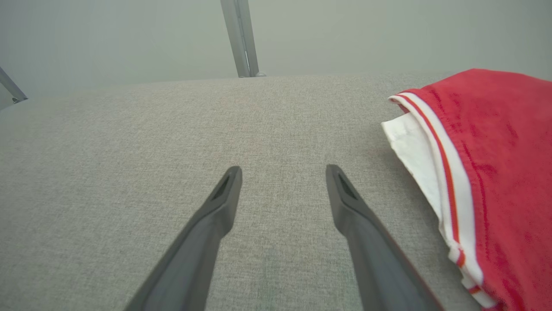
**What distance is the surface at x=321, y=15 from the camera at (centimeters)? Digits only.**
56.4

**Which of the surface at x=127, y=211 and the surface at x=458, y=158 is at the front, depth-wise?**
surface at x=458, y=158

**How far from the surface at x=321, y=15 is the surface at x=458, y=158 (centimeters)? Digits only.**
56.1

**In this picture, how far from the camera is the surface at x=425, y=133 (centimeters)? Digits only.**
15.9

